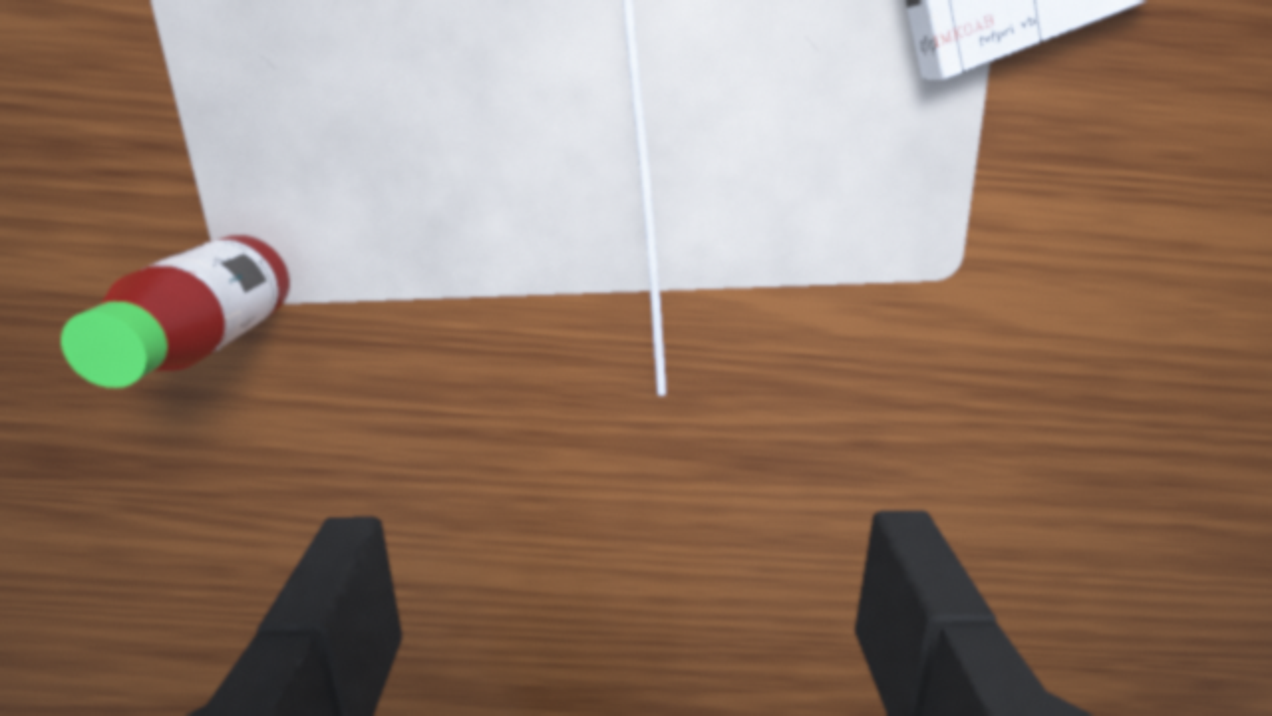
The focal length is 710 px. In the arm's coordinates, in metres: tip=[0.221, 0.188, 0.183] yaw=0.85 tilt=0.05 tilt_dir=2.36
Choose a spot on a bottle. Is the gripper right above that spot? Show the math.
Bottle: pixel (177, 311)
Spot straight below the gripper: (624, 230)
Offset right in the picture ~ -0.178 m
Offset up in the picture ~ -0.015 m
Picture right, in the arm's axes = (cos(yaw), sin(yaw)) = (cos(0.85), sin(0.85)) = (0.660, 0.751)
Picture up, in the arm's axes = (-sin(yaw), cos(yaw)) = (-0.751, 0.660)
Move = offset right * picture right + offset up * picture up = -0.178 * (0.660, 0.751) + (-0.015) * (-0.751, 0.660) = (-0.106, -0.144) m
New position = tip + move = (0.221, 0.188) + (-0.106, -0.144) = (0.115, 0.044) m
Length of the move = sqrt((-0.106)**2 + (-0.144)**2) = 0.179 m
Lined up (within 0.02 m)? 0.179 >= 0.02, so no
